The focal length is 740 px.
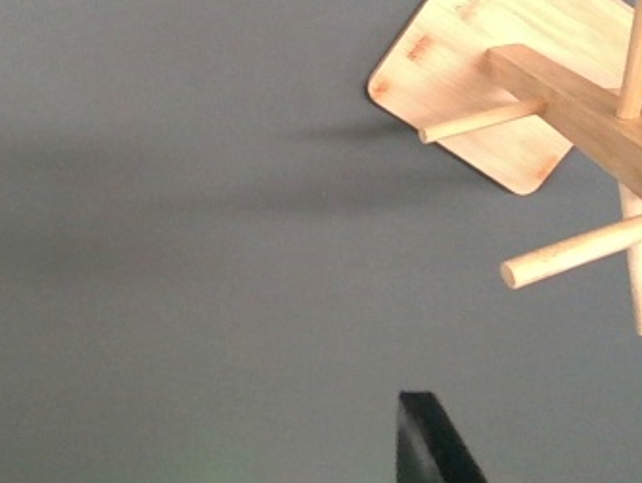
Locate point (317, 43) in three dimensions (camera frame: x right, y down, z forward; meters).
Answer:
(-0.003, -0.154, 0.569)

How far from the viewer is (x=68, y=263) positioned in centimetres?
63.2

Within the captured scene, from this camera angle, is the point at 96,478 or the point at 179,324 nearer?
the point at 179,324

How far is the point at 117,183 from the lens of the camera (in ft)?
1.985

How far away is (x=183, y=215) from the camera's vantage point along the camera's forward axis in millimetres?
619

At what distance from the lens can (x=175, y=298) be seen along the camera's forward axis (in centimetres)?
65.0

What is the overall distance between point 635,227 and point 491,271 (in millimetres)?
365

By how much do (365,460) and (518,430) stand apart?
14.0 centimetres

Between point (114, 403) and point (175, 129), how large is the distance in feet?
0.894

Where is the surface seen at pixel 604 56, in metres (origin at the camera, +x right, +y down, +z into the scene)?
(0.211, -0.140, 0.577)

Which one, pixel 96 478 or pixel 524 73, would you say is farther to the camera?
pixel 96 478

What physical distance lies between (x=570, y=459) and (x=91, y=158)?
0.508 m

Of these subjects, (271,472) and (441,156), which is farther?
(271,472)

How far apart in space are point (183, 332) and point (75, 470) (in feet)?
0.622

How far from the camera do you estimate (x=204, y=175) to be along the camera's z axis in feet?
1.989

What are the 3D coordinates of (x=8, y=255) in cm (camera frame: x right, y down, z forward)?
(-27.3, 1.4, 62.6)

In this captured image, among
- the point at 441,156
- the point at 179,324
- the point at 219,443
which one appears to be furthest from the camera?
the point at 219,443

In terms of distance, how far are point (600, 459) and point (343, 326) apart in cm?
26.8

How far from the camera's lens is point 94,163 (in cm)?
59.7

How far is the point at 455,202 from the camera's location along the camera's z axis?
0.628m

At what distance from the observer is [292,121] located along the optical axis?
59.3 centimetres

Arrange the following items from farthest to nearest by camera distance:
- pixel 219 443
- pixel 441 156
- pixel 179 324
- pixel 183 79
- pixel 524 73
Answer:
pixel 219 443 > pixel 179 324 > pixel 441 156 > pixel 183 79 > pixel 524 73

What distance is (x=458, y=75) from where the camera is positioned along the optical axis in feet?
1.890
